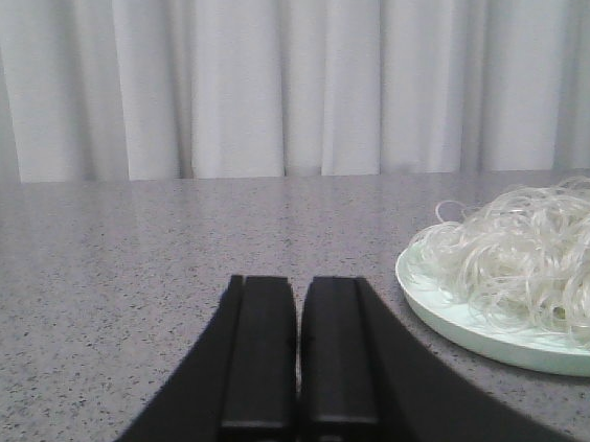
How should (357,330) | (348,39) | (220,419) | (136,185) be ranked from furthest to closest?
(136,185) → (348,39) → (357,330) → (220,419)

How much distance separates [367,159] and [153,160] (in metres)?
0.303

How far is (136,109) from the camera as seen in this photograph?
695mm

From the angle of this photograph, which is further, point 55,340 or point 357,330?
point 55,340

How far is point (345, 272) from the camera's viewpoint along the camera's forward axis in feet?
1.352

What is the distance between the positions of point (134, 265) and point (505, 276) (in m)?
0.292

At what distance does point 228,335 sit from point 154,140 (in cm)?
66.6

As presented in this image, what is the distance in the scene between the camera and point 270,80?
0.684 m

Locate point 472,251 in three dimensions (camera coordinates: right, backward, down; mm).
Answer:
(118, -344, 20)

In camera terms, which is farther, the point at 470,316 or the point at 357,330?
the point at 470,316

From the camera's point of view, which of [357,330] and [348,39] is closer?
[357,330]

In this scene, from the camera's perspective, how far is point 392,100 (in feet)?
2.322

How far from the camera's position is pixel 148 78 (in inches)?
27.07

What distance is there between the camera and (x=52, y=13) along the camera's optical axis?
666 mm

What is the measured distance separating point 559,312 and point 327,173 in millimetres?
444

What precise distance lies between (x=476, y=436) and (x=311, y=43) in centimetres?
66.6

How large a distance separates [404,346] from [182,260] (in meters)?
0.377

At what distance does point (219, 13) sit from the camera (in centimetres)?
65.3

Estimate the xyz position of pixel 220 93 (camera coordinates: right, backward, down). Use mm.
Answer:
(-101, -689, -173)

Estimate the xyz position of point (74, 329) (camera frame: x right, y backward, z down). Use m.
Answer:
(-0.143, -0.341, 0.070)

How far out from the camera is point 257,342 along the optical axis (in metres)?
0.092

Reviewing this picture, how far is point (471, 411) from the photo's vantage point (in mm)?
69

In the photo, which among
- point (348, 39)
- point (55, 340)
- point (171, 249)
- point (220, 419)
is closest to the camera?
point (220, 419)
